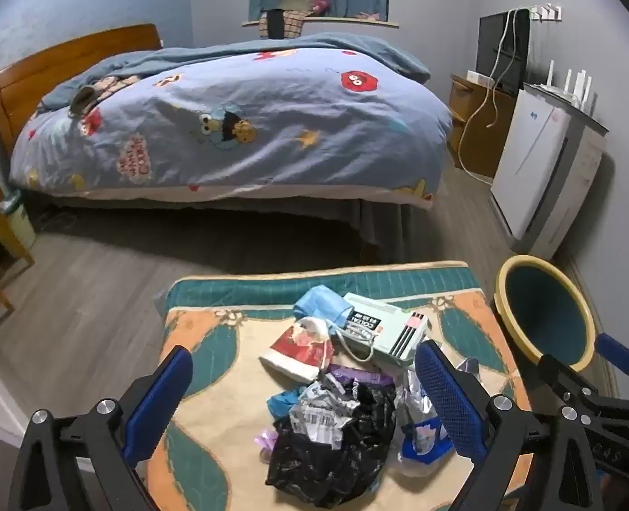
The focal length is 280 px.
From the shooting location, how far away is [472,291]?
40.2 cm

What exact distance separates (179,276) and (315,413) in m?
0.656

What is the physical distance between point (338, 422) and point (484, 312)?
30.7cm

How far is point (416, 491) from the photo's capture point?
19.6cm

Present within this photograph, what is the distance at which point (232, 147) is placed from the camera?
1.916 feet

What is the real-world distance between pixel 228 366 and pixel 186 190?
51.2 centimetres

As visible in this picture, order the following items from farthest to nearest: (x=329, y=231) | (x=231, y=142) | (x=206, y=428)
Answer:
(x=329, y=231)
(x=231, y=142)
(x=206, y=428)

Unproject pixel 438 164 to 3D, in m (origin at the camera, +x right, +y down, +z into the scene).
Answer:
(0.236, -0.175, 0.470)

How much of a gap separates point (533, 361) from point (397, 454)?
248 millimetres

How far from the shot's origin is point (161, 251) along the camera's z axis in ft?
2.625

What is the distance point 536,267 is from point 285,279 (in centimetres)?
48.9

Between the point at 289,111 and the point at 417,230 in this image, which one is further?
the point at 417,230

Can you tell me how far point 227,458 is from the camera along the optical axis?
224 mm

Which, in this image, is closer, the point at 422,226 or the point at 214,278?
the point at 214,278

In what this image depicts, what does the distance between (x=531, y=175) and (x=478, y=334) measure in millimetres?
769

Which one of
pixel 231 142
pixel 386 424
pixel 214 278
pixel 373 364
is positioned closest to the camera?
pixel 386 424

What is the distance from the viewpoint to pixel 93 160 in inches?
26.89

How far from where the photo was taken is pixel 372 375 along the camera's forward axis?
28.3 cm

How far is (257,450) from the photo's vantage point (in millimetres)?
235

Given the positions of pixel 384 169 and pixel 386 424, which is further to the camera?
pixel 384 169

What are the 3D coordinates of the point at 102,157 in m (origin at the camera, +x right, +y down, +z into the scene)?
(-0.691, -0.334, 0.671)

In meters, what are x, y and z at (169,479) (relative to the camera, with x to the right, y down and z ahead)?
(-0.155, 0.239, 0.193)

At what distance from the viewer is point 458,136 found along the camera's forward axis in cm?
131.0
